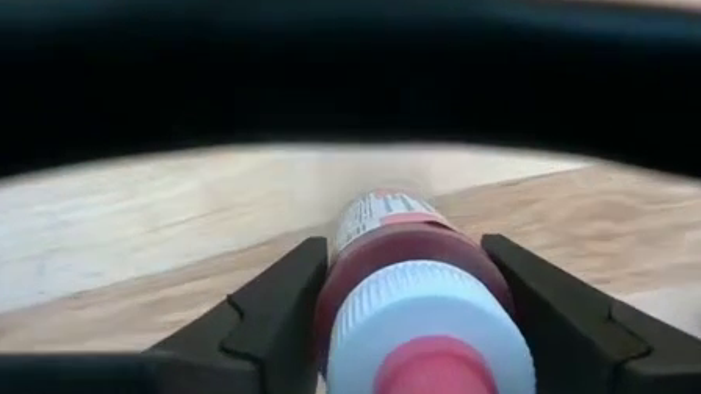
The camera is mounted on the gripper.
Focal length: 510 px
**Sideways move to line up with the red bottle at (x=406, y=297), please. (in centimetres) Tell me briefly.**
Around 0.4 centimeters left.

